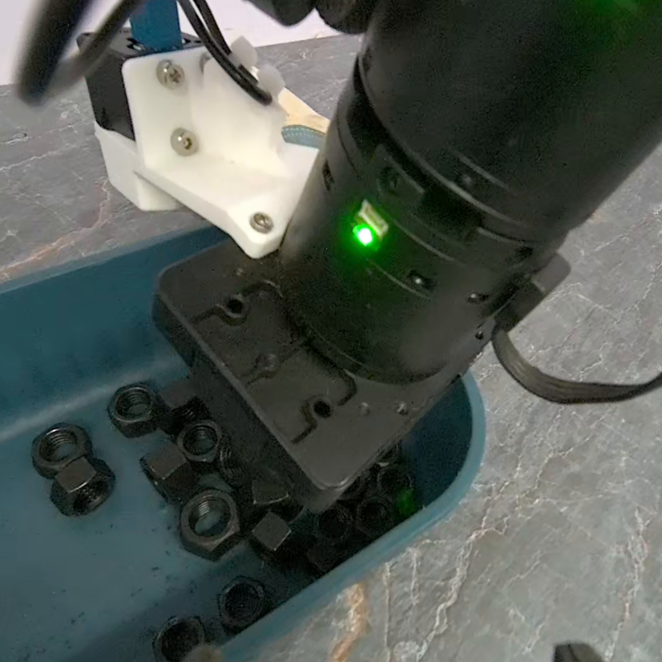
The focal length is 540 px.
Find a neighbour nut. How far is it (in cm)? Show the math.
Position in the image: (170, 471)
Edges: (153, 449), (188, 496)
Span in pixels = √((188 - 153)² + (496 - 449)²) = 59 px
Actual span ≈ 2.4 cm
Distance from the camera = focal length · actual span / span in pixels = 540 · 2.4 / 59 = 22.0 cm
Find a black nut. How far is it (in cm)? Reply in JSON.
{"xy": [84, 482], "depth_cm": 21.6}
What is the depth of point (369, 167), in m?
0.10
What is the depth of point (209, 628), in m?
0.21
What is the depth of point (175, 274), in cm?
12.9
